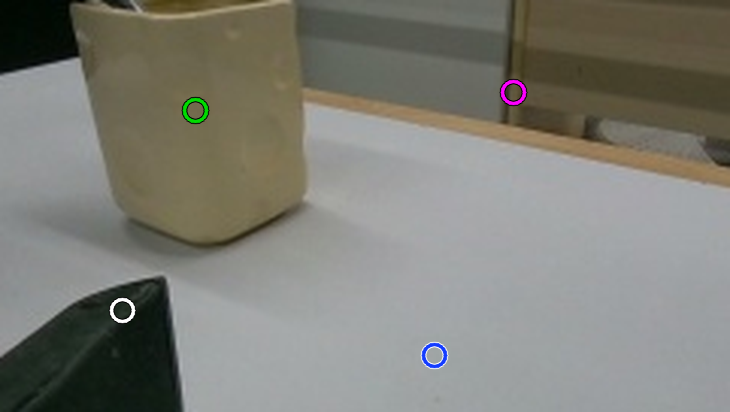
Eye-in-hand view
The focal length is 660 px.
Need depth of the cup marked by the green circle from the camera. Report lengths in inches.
approx. 11.6 in

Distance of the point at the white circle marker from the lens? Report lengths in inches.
approx. 3.2 in

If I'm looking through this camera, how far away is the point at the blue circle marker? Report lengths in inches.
approx. 9.7 in

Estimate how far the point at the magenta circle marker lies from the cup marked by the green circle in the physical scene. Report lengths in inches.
approx. 54.0 in

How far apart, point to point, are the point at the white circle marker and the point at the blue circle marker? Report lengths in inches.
approx. 7.1 in

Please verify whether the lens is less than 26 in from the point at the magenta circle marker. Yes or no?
no

